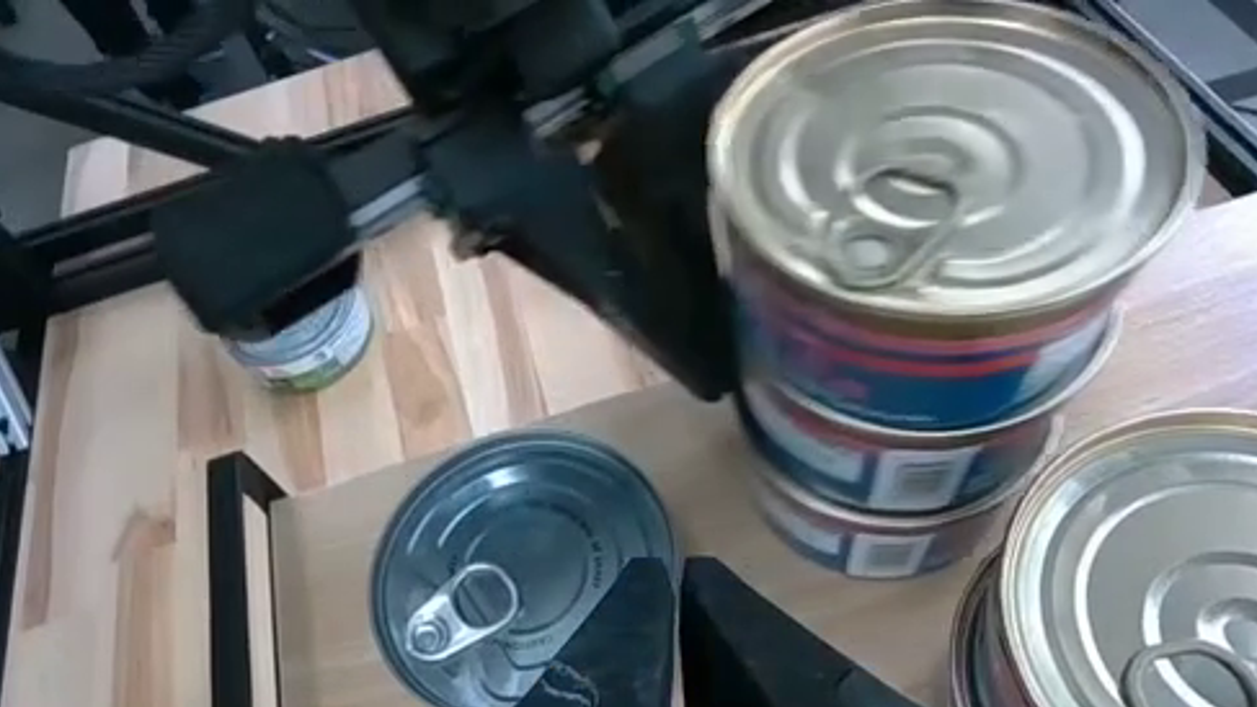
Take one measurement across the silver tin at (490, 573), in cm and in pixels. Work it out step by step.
True size: about 8.4 cm
Opposite edges: (388, 656), (627, 462)
Apparent size = sqrt((627 - 388)^2 + (656 - 462)^2) = 308 px
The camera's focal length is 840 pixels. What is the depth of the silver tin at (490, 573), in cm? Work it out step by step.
Distance = focal length * true size / apparent size = 840 * 8.4 / 308 = 22.9 cm
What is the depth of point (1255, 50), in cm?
169.3
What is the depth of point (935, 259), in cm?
14.9
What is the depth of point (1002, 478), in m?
0.20
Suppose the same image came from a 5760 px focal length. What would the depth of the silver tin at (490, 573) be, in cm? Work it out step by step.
Distance = focal length * true size / apparent size = 5760 * 8.4 / 308 = 157.1 cm
